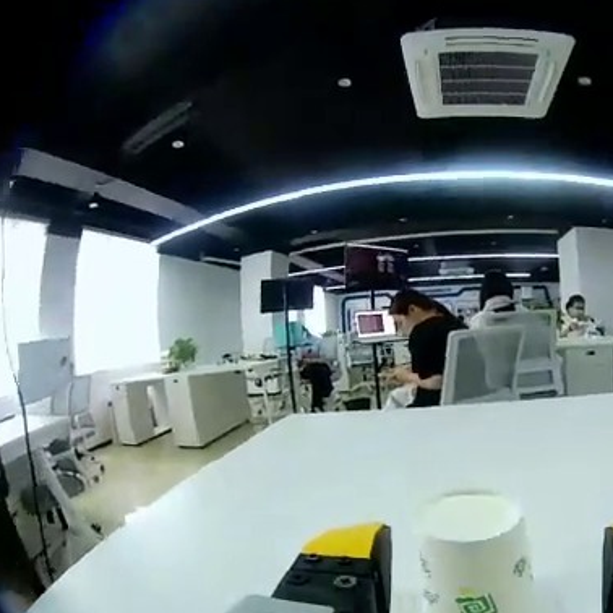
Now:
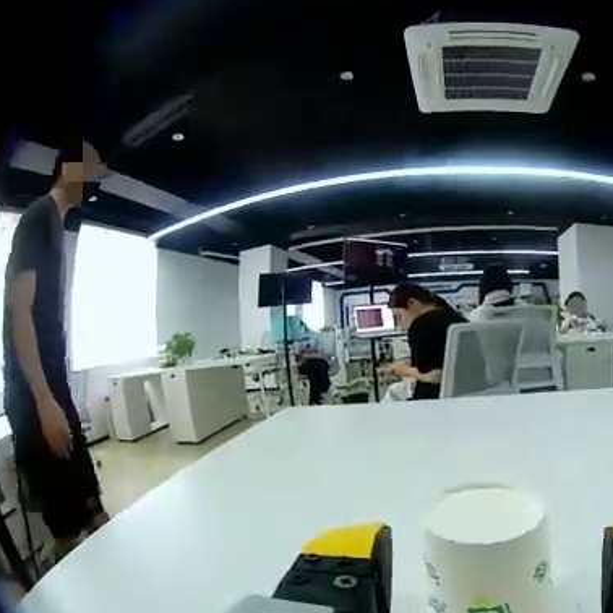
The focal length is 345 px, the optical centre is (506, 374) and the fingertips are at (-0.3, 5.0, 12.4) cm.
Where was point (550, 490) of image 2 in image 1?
[545, 494]
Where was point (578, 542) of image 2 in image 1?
[576, 543]
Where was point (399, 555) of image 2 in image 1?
[400, 555]
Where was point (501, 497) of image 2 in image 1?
[485, 502]
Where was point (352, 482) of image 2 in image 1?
[356, 488]
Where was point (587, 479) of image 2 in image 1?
[582, 484]
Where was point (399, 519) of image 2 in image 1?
[397, 520]
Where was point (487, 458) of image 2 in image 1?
[485, 464]
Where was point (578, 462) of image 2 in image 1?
[573, 469]
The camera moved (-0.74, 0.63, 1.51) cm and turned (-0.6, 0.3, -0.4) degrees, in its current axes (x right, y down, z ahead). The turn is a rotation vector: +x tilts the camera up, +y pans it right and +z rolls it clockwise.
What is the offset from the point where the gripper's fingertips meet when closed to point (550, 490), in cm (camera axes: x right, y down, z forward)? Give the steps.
Same point in image 1: (545, 494)
Lens distortion: small
Without the rotation = (545, 494) rotated by (0.6, -0.3, 0.4) degrees = (542, 490)
Shift in x = 542 - 550 = -8 px, too small to triangulate
Depth ≈ 30.7 cm
Right of the camera ≈ 4.1 cm
Down from the camera ≈ 10.8 cm
From the fingertips = (right, down, depth) - fingertips = (4.1, 10.8, 30.7) - (-0.3, 5.0, 12.4) = (4.4, 5.8, 18.3) cm
Between the fingers? no
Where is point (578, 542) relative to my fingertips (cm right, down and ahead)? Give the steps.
Same point in image 1: (576, 543)
Lens distortion: too large to triangulate
Depth ≈ 22.2 cm
Right of the camera ≈ 5.1 cm
Down from the camera ≈ 12.0 cm
From the fingertips = (right, down, depth) - fingertips = (5.1, 12.0, 22.2) - (-0.3, 5.0, 12.4) = (5.4, 7.0, 9.8) cm
Between the fingers? no
